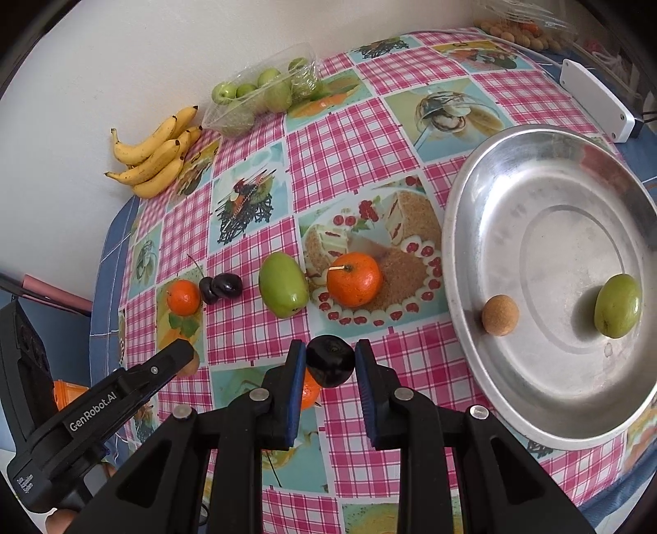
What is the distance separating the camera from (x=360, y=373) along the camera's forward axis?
0.099 meters

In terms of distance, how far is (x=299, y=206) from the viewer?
0.228 metres

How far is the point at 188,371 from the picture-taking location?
163mm

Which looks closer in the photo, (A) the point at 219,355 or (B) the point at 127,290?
(A) the point at 219,355

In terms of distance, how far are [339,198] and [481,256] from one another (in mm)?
127

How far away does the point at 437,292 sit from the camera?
6.30 inches

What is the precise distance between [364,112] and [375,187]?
0.112m

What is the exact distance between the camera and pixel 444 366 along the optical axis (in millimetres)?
145

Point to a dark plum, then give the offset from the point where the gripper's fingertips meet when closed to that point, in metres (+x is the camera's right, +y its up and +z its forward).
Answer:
[330, 365], offset (0.000, -0.003, -0.013)

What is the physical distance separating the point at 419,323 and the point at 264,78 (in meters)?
0.404

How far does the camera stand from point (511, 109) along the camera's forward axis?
0.524ft

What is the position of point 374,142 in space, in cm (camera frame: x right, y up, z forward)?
(4.6, 13.6, 21.4)

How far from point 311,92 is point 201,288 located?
27.9 cm

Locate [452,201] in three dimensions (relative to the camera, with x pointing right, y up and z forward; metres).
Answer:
(0.078, 0.051, 0.138)

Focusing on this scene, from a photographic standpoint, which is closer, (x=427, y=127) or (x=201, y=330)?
(x=427, y=127)

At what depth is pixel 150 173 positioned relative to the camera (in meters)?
0.360

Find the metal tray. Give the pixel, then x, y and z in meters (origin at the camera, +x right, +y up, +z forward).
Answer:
[472, 205], at (0.097, 0.052, 0.143)

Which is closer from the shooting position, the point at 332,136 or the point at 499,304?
the point at 499,304

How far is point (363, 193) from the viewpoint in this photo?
0.203m
